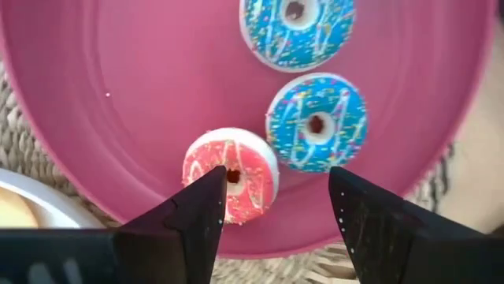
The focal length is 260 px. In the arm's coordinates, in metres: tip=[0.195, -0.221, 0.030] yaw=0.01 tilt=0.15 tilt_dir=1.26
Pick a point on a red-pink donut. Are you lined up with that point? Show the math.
Red-pink donut: pixel (230, 147)
Where the gripper would land: (272, 177)
Error right in the image ≈ -0.020 m
Error up in the image ≈ 0.014 m
Image right, in the arm's axes = (cos(yaw), sin(yaw)) = (cos(0.01), sin(0.01)) = (1.000, 0.010)
Image up, in the arm's axes = (-sin(yaw), cos(yaw)) = (-0.010, 1.000)
Move = error right · image right + error up · image up = -0.020 · (1.000, 0.010) + 0.014 · (-0.010, 1.000) = (-0.020, 0.014) m
New position = tip + move = (0.195, -0.221) + (-0.020, 0.014) = (0.175, -0.207) m
Length of the move = √((-0.020)² + 0.014²) = 0.024 m
Lined up (within 0.02 m)? 0.024 ≥ 0.02, so no
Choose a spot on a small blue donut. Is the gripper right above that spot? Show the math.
Small blue donut: pixel (316, 114)
Where the gripper would land: (272, 177)
Error right in the image ≈ 0.020 m
Error up in the image ≈ 0.028 m
Image right, in the arm's axes = (cos(yaw), sin(yaw)) = (cos(0.01), sin(0.01)) = (1.000, 0.010)
Image up, in the arm's axes = (-sin(yaw), cos(yaw)) = (-0.010, 1.000)
Move = error right · image right + error up · image up = 0.020 · (1.000, 0.010) + 0.028 · (-0.010, 1.000) = (0.020, 0.028) m
New position = tip + move = (0.195, -0.221) + (0.020, 0.028) = (0.215, -0.193) m
Length of the move = √(0.020² + 0.028²) = 0.034 m
Lined up (within 0.02 m)? 0.034 ≥ 0.02, so no
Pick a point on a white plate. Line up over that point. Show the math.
White plate: pixel (58, 212)
Where the gripper would land: (272, 177)
Error right in the image ≈ -0.101 m
Error up in the image ≈ -0.018 m
Image right, in the arm's axes = (cos(yaw), sin(yaw)) = (cos(0.01), sin(0.01)) = (1.000, 0.010)
Image up, in the arm's axes = (-sin(yaw), cos(yaw)) = (-0.010, 1.000)
Move = error right · image right + error up · image up = -0.101 · (1.000, 0.010) + (-0.018) · (-0.010, 1.000) = (-0.101, -0.019) m
New position = tip + move = (0.195, -0.221) + (-0.101, -0.019) = (0.094, -0.240) m
Length of the move = √((-0.101)² + (-0.019)²) = 0.103 m
Lined up already (within 0.02 m)? 0.103 ≥ 0.02, so no
